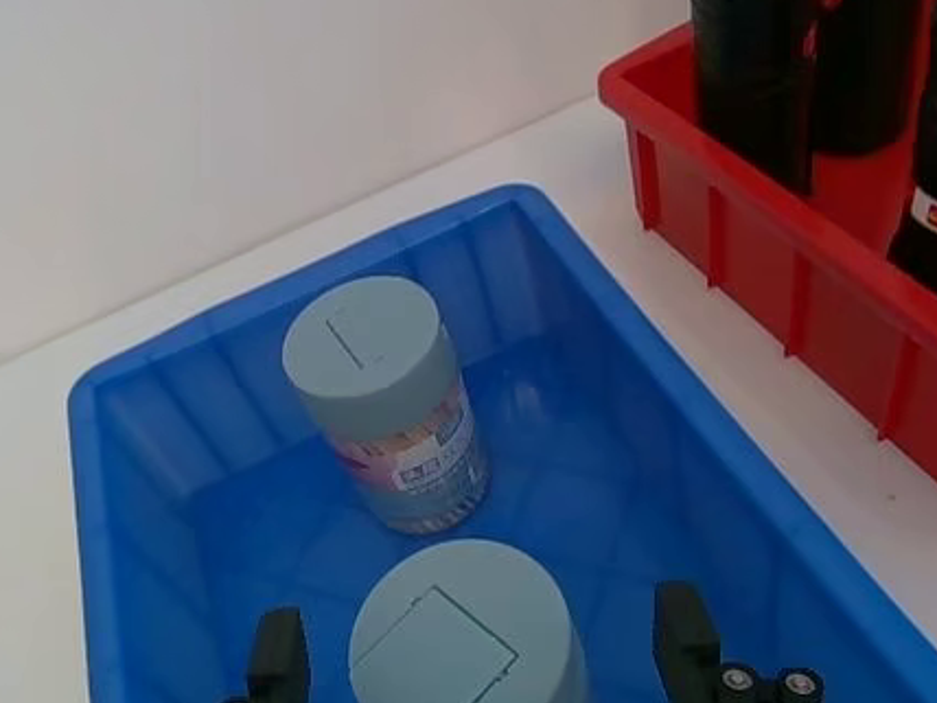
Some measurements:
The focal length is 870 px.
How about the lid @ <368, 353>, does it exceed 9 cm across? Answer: no
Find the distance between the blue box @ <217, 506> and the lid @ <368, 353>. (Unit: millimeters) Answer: They're about 116 mm apart.
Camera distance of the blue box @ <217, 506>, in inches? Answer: It's roughly 12.5 in from the lens.
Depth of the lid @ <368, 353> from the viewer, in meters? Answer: About 0.239 m.
